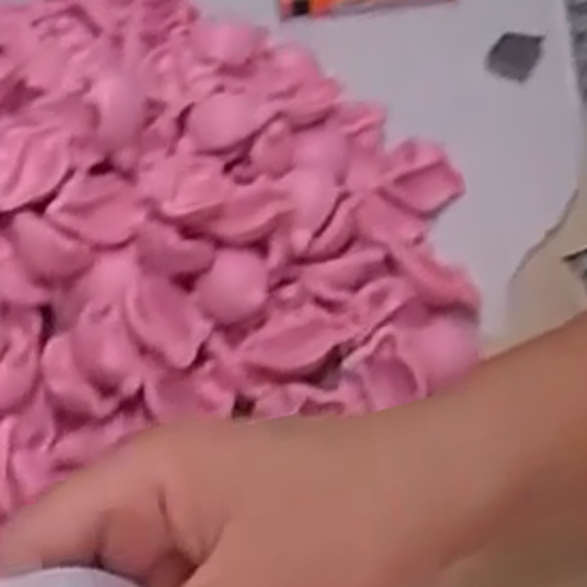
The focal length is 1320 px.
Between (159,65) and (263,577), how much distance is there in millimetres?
240

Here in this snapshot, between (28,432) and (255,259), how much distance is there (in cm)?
9.3

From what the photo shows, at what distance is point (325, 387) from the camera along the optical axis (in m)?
0.45

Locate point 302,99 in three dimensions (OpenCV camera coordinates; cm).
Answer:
(0.3, -7.3, 49.0)

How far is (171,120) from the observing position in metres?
0.45

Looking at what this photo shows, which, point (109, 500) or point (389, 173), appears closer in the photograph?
point (109, 500)

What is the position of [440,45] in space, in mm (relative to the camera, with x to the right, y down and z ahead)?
(62, -105, 556)

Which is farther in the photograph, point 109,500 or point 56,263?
point 56,263

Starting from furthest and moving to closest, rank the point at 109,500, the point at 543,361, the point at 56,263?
the point at 56,263
the point at 543,361
the point at 109,500

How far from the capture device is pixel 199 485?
31.2cm

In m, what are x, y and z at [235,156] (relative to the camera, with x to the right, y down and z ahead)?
(-0.020, -0.048, 0.462)

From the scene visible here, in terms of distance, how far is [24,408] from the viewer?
1.402ft

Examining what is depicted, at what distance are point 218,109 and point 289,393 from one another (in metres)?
0.11

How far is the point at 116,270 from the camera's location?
0.44 meters

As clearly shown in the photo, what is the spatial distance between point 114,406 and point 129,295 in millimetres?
38

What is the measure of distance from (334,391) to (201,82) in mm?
123

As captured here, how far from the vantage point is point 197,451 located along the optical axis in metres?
0.32

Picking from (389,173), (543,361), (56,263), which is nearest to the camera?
(543,361)

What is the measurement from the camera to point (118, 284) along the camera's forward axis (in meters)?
0.44

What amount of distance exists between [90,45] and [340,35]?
0.12 metres

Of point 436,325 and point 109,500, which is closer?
point 109,500

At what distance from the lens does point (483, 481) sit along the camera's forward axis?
33.5cm

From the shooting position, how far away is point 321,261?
1.534 feet
